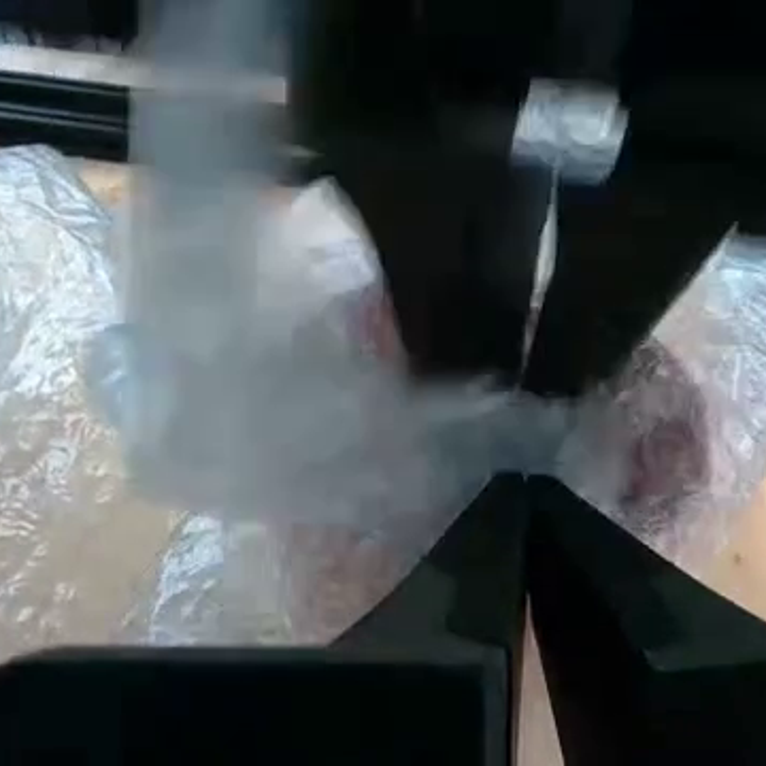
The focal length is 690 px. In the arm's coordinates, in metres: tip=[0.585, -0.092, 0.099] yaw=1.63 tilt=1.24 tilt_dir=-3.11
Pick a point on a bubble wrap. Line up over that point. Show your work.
Bubble wrap: at (494, 435)
Where the gripper would land: (483, 762)
Offset right in the picture ≈ -0.005 m
Offset up in the picture ≈ 0.017 m
Picture right, in the arm's axes = (cos(yaw), sin(yaw)) = (cos(1.63), sin(1.63)) = (-0.059, 0.998)
Picture up, in the arm's axes = (-sin(yaw), cos(yaw)) = (-0.998, -0.059)
Move = offset right * picture right + offset up * picture up = -0.005 * (-0.059, 0.998) + 0.017 * (-0.998, -0.059) = (-0.017, -0.006) m
Target = tip + move = (0.585, -0.092) + (-0.017, -0.006) = (0.568, -0.098) m
Length of the move = sqrt((-0.017)^2 + (-0.006)^2) = 0.018 m
Lined up before the move (within 0.02 m)? 0.018 < 0.02, so yes
